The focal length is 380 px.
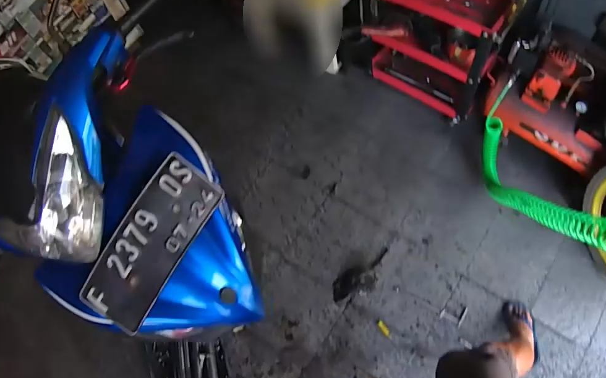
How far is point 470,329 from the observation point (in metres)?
1.149

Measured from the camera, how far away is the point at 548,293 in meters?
1.134

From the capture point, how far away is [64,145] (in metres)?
0.433

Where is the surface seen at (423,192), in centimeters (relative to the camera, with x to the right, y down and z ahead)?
(45.0, 0.9, 138.7)

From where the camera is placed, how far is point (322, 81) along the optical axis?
5.355ft

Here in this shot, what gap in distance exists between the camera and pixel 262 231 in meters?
1.439

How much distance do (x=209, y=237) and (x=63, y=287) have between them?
26.7 cm

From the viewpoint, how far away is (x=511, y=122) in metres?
1.275

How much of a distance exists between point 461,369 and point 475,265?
0.656 meters

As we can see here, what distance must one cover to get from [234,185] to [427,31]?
3.124 ft

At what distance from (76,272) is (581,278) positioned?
5.033 feet

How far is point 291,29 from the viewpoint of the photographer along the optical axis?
1.568m

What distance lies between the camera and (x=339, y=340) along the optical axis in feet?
4.011

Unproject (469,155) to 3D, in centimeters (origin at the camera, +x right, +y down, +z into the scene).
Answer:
(64.8, -14.2, 139.7)

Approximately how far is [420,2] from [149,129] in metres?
1.002

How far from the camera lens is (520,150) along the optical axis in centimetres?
131.1

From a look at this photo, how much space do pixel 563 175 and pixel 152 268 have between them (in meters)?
1.385

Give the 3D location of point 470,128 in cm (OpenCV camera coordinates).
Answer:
(65.6, -25.8, 140.8)
